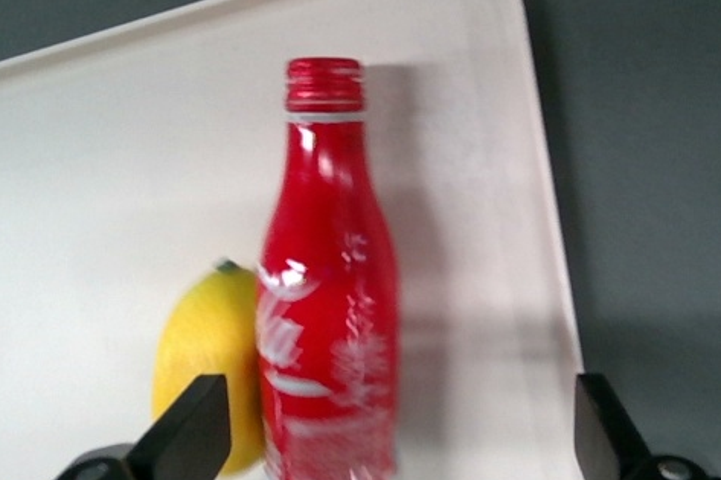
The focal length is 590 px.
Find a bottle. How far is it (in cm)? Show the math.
Location: (328, 320)
Endpoints: (258, 303), (398, 303)
Apparent size = 398 - 258 = 140 px
Physical size ≈ 4.8 cm
Depth = focal length · physical size / apparent size = 590 · 4.8 / 140 = 20.2 cm
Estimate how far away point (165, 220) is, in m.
0.28
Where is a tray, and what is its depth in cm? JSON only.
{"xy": [90, 153], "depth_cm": 28.4}
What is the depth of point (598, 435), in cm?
11.4
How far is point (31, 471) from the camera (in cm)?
31.4
